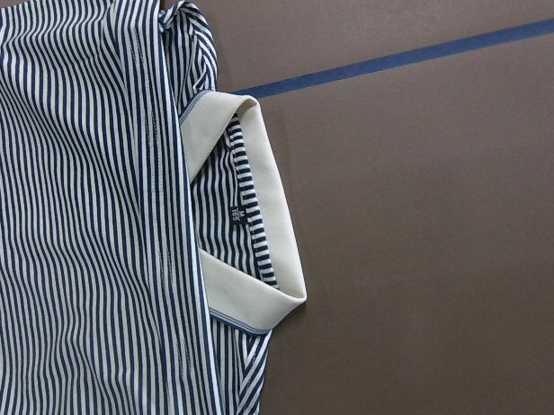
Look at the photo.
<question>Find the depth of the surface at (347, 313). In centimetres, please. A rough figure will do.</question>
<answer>30</answer>
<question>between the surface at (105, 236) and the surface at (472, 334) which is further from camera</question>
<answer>surface at (105, 236)</answer>
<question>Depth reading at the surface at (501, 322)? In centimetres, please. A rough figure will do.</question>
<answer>28</answer>
